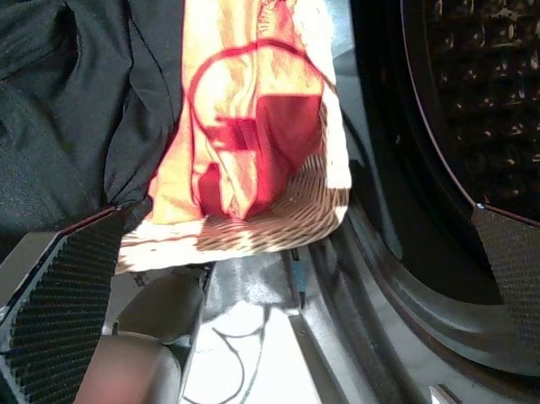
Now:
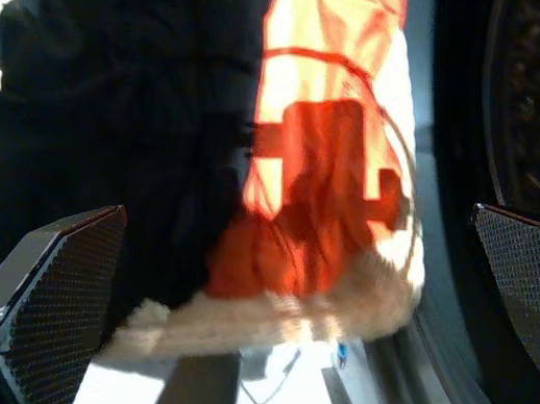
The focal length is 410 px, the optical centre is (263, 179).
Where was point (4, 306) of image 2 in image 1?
on the gripper
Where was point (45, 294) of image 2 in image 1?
on the gripper
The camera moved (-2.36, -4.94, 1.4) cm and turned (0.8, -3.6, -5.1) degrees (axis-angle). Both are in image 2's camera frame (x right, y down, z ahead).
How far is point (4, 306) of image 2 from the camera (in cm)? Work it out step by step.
Same point in image 1: it moves with the camera, so can't triangulate
Depth by eye ~ 6.4 cm
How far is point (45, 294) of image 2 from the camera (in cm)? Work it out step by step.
Same point in image 1: it moves with the camera, so can't triangulate
Depth by eye ~ 7.3 cm
